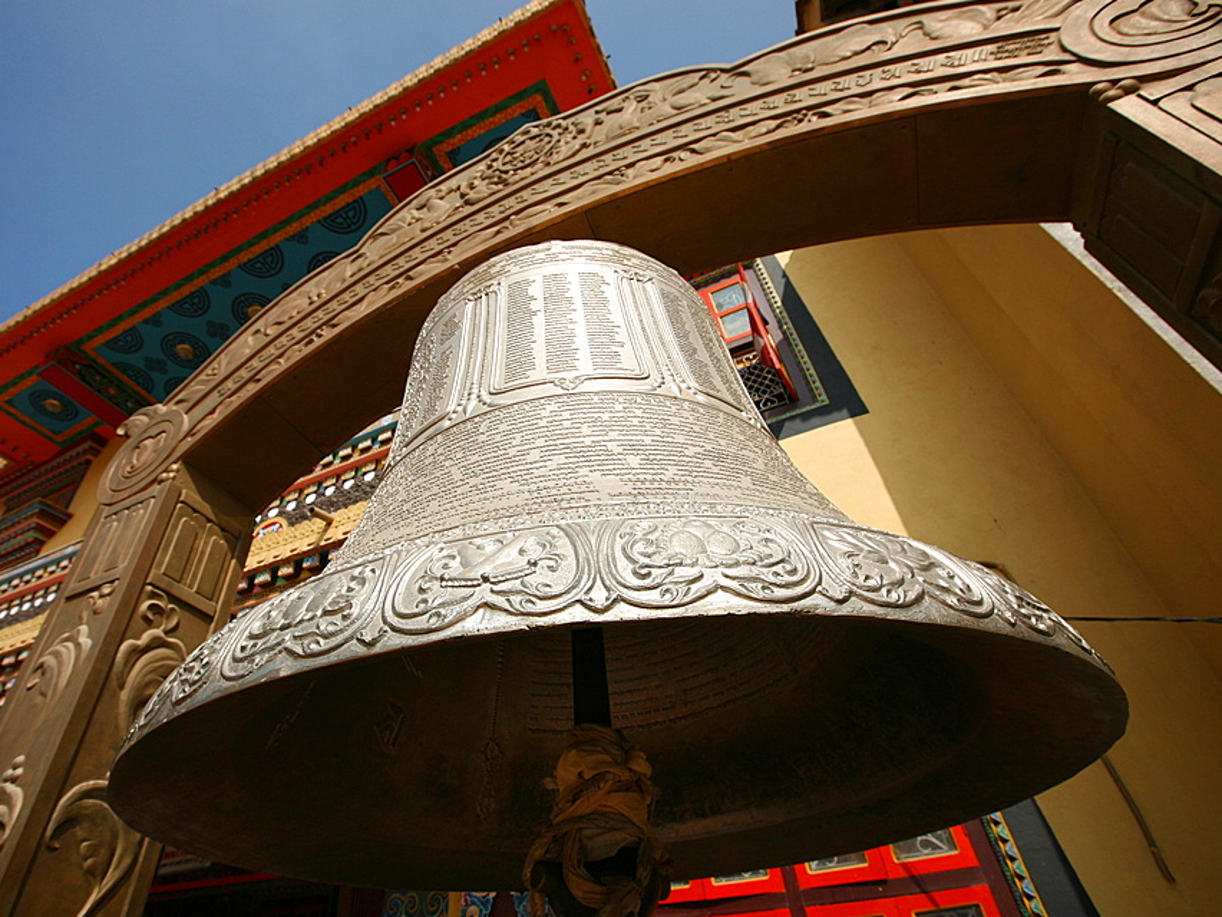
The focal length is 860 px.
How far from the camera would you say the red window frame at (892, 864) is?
About 232.2 cm from the camera.
